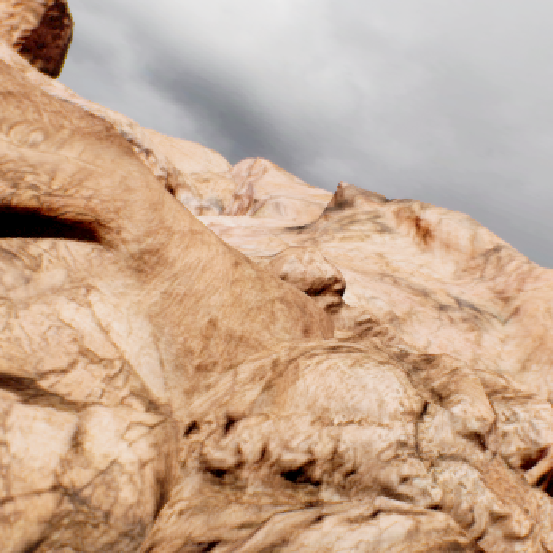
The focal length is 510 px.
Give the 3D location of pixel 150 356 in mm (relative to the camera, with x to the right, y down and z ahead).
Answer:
(-2770, 1808, 11965)

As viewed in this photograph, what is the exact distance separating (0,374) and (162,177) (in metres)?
43.2

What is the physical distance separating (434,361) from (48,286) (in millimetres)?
9356

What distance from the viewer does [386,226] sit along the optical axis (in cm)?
3480

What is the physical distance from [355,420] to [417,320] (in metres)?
13.2

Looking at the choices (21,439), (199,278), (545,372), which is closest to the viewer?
(21,439)

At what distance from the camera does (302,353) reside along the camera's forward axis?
12.1 meters

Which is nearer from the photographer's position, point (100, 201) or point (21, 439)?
point (21, 439)

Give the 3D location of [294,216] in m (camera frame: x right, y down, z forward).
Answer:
(1.78, -5.13, 43.83)

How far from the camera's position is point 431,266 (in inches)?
1220

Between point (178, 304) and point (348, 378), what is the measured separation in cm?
465

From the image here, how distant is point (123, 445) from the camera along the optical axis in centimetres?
1035

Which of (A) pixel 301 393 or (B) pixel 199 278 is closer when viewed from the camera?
(A) pixel 301 393

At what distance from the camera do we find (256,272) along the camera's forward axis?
1446 centimetres

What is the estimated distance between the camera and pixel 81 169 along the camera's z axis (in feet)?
39.3

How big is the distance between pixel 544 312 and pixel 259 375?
16.6 meters

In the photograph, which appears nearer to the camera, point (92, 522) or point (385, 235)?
point (92, 522)

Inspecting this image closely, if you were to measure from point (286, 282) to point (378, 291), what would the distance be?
7288 mm

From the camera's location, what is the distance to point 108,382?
11.1 m

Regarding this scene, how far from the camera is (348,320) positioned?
1814cm

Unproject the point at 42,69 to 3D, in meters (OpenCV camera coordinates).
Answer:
(-32.35, -29.20, 75.94)

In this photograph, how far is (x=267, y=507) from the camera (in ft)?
30.5

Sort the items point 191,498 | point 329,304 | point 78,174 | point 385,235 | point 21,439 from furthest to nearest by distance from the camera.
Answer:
point 385,235 → point 329,304 → point 78,174 → point 191,498 → point 21,439
